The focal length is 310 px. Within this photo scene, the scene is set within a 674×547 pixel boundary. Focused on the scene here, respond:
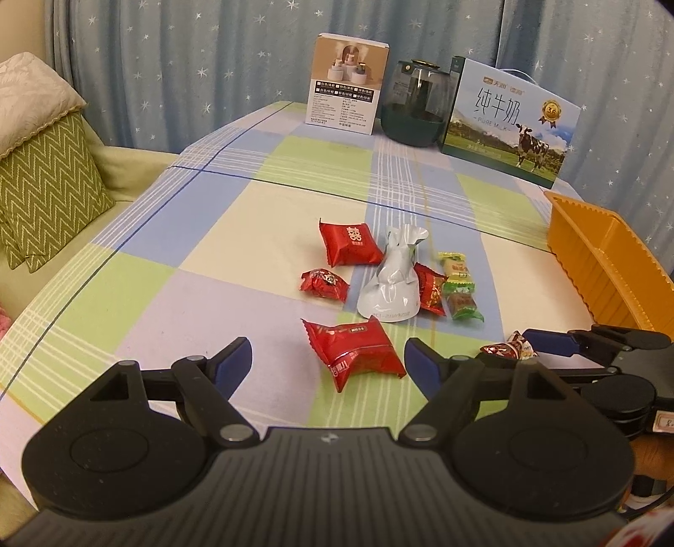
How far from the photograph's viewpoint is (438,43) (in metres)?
0.602

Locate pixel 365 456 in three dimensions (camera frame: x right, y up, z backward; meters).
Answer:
(0.007, -0.037, -0.053)

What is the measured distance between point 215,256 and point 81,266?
0.464 ft

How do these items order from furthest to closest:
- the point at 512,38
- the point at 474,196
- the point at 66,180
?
the point at 66,180, the point at 512,38, the point at 474,196

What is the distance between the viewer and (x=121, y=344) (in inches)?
7.53

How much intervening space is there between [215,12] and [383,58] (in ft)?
1.727

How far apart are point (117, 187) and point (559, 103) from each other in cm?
126.5

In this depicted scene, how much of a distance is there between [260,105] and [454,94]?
21.44 inches

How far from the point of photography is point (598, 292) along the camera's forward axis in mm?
262

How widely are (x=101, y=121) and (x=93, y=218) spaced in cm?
43.3

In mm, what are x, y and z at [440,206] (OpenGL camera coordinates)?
(148, 81, -397)

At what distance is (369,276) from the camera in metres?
0.284

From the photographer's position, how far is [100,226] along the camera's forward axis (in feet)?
2.524

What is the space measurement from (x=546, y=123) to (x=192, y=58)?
91.7cm

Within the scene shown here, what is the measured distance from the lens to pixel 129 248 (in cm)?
26.6

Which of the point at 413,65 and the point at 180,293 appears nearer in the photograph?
the point at 180,293

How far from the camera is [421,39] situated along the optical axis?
63.6 centimetres

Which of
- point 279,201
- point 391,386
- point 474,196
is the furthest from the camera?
point 474,196

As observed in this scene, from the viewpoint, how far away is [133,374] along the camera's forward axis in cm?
7.7

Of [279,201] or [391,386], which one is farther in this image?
[279,201]

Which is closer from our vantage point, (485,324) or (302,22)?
(485,324)

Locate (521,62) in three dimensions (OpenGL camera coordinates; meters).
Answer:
(0.491, 0.523, -0.564)

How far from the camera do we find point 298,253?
294 mm
